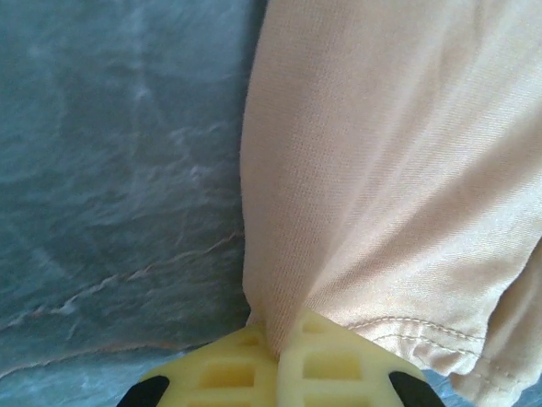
Is the stitched hem near [417, 329] or the shirt near [398, 160] the nearer one?
1) the stitched hem
2) the shirt
Answer: 2
Give an estimate of the distance between the shirt near [398, 160] and the stitched hem near [417, 329].
1) 0.06 m
2) 0.02 m
3) 0.04 m
Answer: 1
Estimate depth: point [231, 192].
1) 0.08 m
2) 0.02 m
3) 0.05 m
4) 0.03 m
Answer: 1
camera to point [131, 312] distance pls
1) 0.08 m
2) 0.04 m
Answer: 1
Estimate the true distance between point [131, 312] and point [305, 232].
1) 0.08 m
2) 0.04 m
Answer: 2
